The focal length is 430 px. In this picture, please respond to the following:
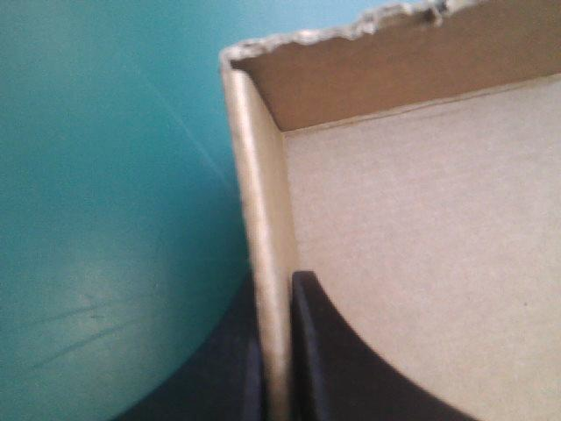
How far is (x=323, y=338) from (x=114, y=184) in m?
0.128

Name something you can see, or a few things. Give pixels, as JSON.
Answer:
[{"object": "back wall", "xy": [394, 71]}]

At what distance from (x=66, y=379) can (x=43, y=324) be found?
0.025m

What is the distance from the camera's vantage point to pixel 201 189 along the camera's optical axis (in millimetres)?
180

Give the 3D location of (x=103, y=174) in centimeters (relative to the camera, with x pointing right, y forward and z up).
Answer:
(-7.2, 18.1, 0.6)

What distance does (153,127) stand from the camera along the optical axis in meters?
0.181

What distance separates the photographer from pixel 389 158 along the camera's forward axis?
0.505ft

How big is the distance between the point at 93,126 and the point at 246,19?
0.254 ft

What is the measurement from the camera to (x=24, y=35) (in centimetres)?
17.9

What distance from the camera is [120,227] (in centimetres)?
18.0

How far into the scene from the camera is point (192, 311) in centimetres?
18.0

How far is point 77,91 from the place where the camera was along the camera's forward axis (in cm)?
18.0

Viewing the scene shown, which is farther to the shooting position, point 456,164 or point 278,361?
point 456,164

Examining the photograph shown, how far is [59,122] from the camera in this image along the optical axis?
18.0 cm

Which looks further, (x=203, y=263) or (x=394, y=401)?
(x=203, y=263)

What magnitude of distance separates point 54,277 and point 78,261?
0.038 feet

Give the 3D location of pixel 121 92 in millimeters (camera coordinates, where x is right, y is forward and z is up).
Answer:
(-64, 180, 40)

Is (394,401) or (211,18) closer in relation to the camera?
(394,401)
